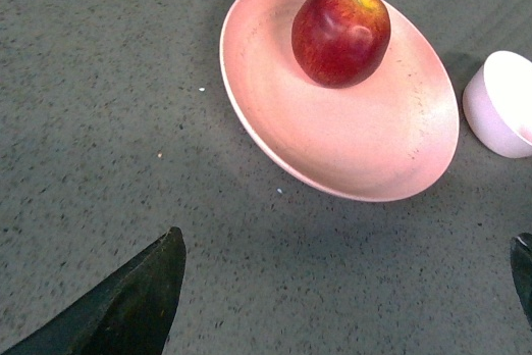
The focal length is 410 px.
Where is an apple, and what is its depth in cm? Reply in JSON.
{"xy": [341, 34], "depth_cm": 30.5}
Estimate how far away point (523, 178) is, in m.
0.415
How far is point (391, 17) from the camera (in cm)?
40.2
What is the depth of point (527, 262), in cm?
9.5
